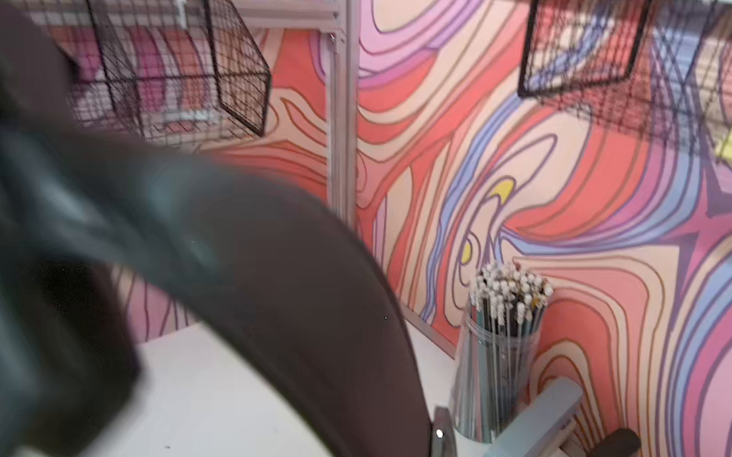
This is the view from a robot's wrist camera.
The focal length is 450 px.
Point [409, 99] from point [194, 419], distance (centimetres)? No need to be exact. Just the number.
47
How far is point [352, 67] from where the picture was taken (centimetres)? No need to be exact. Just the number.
72
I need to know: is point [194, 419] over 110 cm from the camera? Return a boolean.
false
